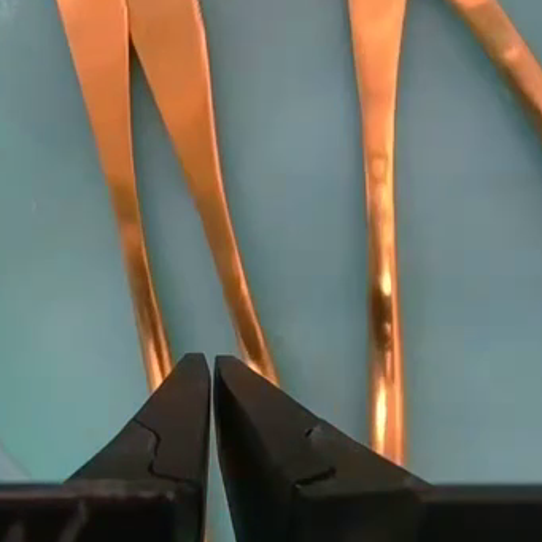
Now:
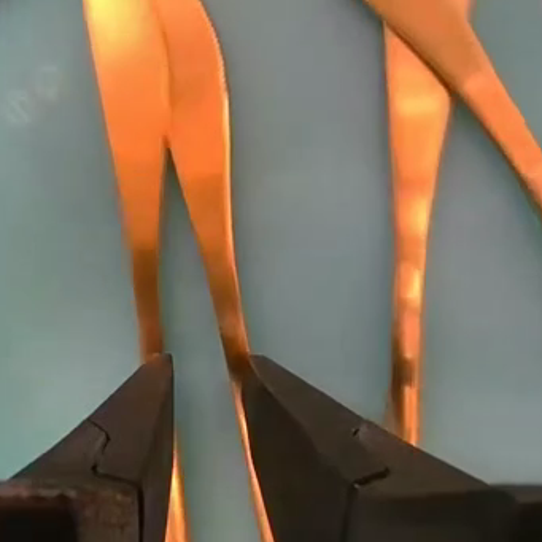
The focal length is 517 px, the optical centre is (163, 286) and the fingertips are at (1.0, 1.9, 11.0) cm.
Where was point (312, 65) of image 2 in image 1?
out of view
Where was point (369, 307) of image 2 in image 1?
[346, 223]
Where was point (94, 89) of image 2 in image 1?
out of view
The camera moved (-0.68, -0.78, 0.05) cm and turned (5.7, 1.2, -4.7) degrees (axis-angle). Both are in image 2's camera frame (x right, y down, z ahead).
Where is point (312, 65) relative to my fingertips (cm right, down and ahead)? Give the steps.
In image 1: out of view, so can't triangulate
Depth ≈ 10.3 cm
Right of the camera = (x − centre x) × depth / focal length = (312 − 163) × 10.3 / 517 = 3.0 cm
Down from the camera = (y − centre y) × depth / focal length = (65 − 286) × 10.3 / 517 = -4.4 cm
Offset = (right, down, depth) − fingertips = (3.0, -4.4, 10.3) − (1.0, 1.9, 11.0) = (2.0, -6.3, -0.7) cm
Between the fingers? no
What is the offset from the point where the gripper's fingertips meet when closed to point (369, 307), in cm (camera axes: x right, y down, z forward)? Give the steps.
In image 1: (346, 223)
Lens distortion: small
With the camera's turn undone = (346, 223) rotated by (-5.7, -1.2, 4.7) degrees = (335, 289)
Disparity in x = 335 − 369 = -34 px
Pixels from centre = 335 − 163 = 172 px
Depth = (focal length × move right − pixels from centre × move ahead) / disparity = (517 × (-0.68) − 172 × 0.05) / (-34) = (-351.56 − 8.6) / (-34) = -360.16 / (-34) = 10.6 cm
Right of the camera = (x − centre x) × depth / focal length = (369 − 163) × 10.6 / 517 = 4.2 cm
Down from the camera = (y − centre y) × depth / focal length = (307 − 286) × 10.6 / 517 = 0.4 cm
Offset = (right, down, depth) − fingertips = (4.2, 0.4, 10.6) − (1.0, 1.9, 11.0) = (3.2, -1.5, -0.4) cm
Between the fingers? maybe
